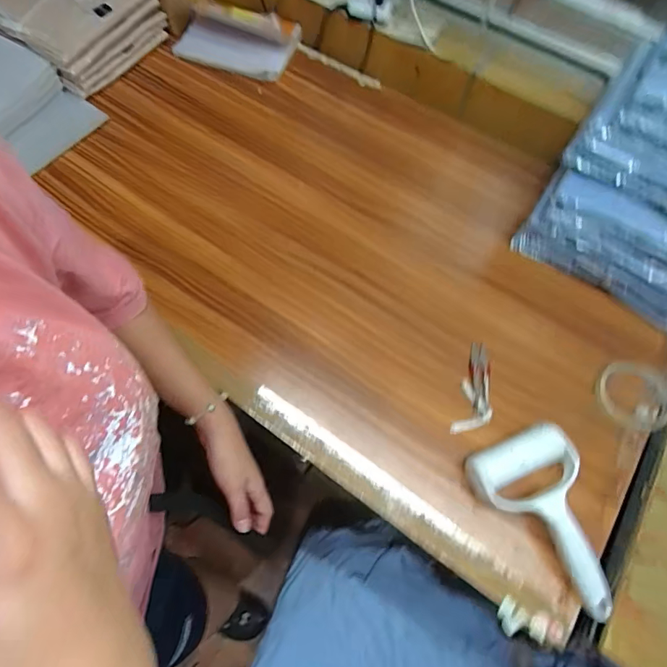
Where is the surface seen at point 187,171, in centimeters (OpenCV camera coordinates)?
(-24.0, -26.4, 68.5)

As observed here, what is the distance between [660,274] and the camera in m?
0.56

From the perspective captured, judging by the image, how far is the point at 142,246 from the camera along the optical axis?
0.61m

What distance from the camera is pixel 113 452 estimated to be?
25.0 centimetres

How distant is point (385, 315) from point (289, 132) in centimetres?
36.9

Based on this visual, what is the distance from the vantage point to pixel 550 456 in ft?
1.65

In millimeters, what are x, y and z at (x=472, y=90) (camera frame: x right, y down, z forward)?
(233, -412, 749)

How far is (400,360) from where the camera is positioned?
1.916 feet

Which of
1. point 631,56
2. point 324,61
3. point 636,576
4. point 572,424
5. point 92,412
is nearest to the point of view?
point 92,412

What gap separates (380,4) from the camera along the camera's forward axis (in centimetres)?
73.6

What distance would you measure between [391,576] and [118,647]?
723 millimetres

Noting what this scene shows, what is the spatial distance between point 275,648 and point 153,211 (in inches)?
31.01

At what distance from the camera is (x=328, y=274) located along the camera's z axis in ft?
2.05

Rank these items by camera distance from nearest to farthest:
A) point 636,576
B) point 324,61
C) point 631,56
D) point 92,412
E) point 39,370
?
1. point 39,370
2. point 92,412
3. point 636,576
4. point 631,56
5. point 324,61

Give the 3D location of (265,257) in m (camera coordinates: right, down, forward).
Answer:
(-0.102, -0.112, 0.629)

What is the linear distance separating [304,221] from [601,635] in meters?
0.61

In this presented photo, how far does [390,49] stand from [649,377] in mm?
651

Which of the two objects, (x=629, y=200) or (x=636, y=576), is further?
(x=629, y=200)

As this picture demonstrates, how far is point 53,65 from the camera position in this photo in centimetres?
68.3

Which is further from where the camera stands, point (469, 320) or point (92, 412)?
point (469, 320)

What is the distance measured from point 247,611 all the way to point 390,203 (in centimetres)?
110.3

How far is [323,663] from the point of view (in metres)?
0.75

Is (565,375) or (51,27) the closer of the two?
(565,375)
